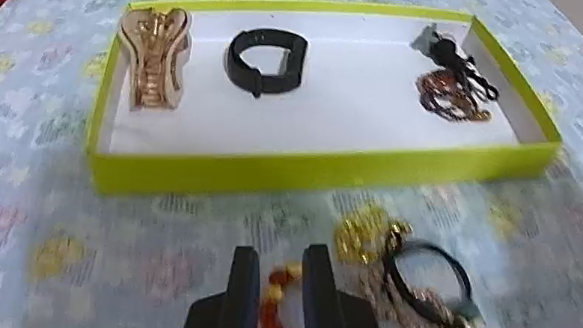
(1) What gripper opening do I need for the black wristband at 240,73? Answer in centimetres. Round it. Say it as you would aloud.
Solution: five centimetres
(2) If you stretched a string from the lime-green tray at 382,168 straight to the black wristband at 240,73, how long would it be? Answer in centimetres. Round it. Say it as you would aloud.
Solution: eleven centimetres
